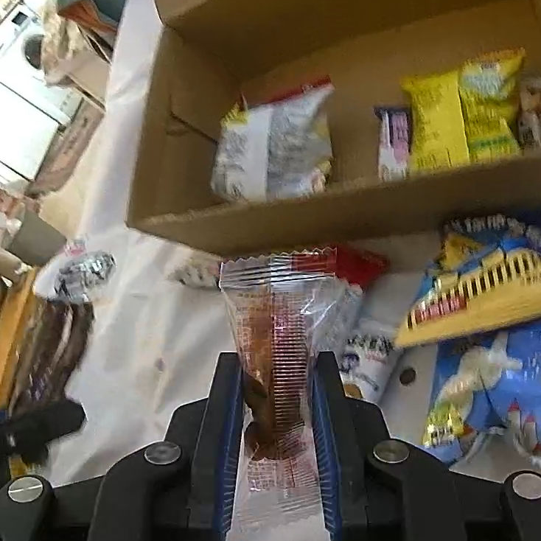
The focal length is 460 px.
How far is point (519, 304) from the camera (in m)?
0.156
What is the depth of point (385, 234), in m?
0.269
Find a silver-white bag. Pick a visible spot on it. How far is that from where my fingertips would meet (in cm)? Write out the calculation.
Where the fingertips would meet: pixel (280, 376), depth ≈ 12.9 cm
Silver-white bag: pixel (273, 138), depth ≈ 30.0 cm
Ahead = object depth − fingertip depth = 30.0 − 12.9 = 17.1 cm
Right of the fingertips ≈ -0.3 cm
Down from the fingertips ≈ -11.3 cm
Distance = √(ahead² + right² + down²) = √(17.1² + (-0.3)² + (-11.3)²) = 20.5 cm
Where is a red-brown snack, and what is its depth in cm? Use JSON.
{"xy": [273, 344], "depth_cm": 12.0}
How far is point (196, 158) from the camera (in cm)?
34.9
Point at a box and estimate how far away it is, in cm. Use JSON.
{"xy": [369, 219], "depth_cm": 24.5}
